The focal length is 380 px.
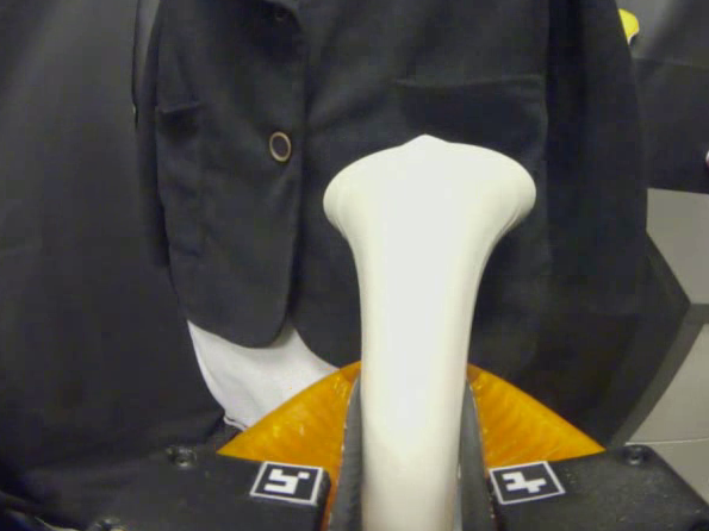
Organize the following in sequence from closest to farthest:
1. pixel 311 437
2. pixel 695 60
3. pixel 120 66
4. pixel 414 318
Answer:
pixel 311 437 < pixel 414 318 < pixel 695 60 < pixel 120 66

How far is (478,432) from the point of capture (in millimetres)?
93

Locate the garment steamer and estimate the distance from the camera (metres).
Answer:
[418, 339], 0.124 metres

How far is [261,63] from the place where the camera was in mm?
253

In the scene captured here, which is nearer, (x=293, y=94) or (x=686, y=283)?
(x=686, y=283)

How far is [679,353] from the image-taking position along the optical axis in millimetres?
178

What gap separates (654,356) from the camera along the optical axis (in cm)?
19.9

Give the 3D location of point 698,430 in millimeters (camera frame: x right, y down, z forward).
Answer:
(277, 185, 194)

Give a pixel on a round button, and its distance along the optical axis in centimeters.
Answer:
[280,147], 26.6 centimeters

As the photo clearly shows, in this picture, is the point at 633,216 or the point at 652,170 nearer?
the point at 633,216

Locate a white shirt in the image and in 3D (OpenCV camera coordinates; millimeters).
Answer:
[257, 369], at (-95, 117, 352)

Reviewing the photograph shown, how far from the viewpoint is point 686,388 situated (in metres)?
0.187

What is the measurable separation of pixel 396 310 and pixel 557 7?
0.838 feet

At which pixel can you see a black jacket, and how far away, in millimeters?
(383, 89), 223 millimeters

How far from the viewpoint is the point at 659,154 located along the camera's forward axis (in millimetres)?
533

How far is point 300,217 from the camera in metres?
0.280

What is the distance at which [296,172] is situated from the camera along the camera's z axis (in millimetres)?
265

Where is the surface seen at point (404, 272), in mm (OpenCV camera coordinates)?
(17, 3, 134)

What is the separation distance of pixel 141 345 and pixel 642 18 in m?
1.495

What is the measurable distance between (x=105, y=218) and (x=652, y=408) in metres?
1.091

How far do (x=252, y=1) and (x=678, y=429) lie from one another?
1.793 ft
